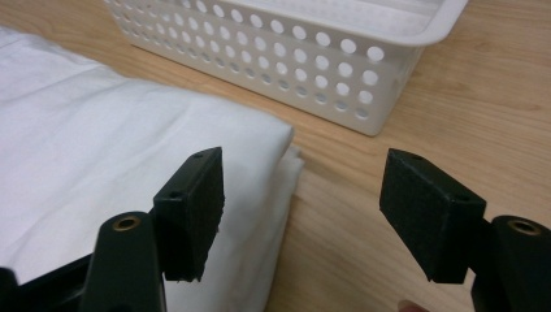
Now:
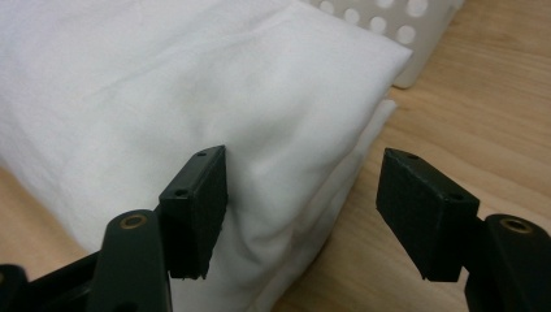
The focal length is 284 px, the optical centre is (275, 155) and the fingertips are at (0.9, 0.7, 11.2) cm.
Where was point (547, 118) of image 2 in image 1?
[495, 161]
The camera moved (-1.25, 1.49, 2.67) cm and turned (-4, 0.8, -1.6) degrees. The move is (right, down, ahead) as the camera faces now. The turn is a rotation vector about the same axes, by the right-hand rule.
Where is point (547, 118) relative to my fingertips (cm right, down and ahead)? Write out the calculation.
Match in image 1: (495, 161)
Lens distortion: small
Corrected for the turn = (495, 161) rotated by (4, -0.8, 1.6) degrees = (489, 147)
Disparity in x = 489 − 547 = -58 px
Pixels from centre = 489 − 275 = 214 px
Depth = (focal length × move right − pixels from centre × move ahead) ÷ disparity = (284 × (-1.25) − 214 × 2.67) ÷ (-58) = (-355 − 571.38) ÷ (-58) = -926.38 ÷ (-58) = 16.0 cm
Right of the camera ≈ 15.5 cm
Down from the camera ≈ -2.1 cm
From the fingertips = (right, down, depth) − fingertips = (15.5, -2.1, 16.0) − (0.9, 0.7, 11.2) = (14.6, -2.8, 4.8) cm
If I closed now, would that point be between the fingertips? no
